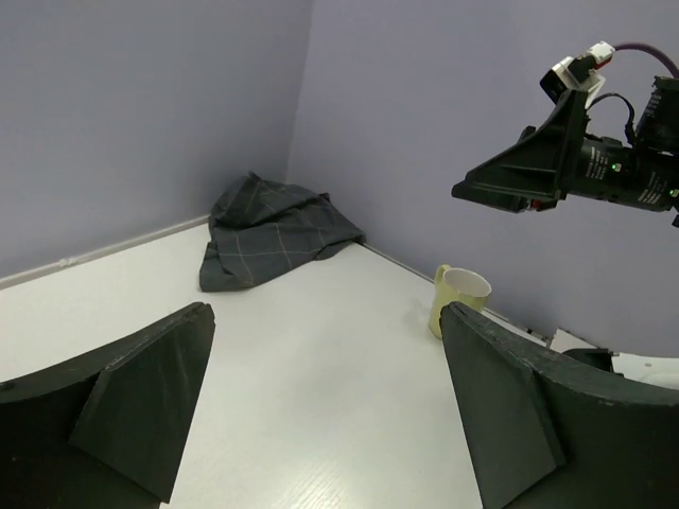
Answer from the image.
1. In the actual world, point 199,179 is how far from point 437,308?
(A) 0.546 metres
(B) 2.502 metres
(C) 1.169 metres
A
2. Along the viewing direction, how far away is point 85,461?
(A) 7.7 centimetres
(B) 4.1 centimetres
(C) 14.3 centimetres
A
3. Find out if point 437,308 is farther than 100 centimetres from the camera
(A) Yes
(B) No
B
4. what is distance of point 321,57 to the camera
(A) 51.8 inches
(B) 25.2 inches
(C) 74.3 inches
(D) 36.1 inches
D
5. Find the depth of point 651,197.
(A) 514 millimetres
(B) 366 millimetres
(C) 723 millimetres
B
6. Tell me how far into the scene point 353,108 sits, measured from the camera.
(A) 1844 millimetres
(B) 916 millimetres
B
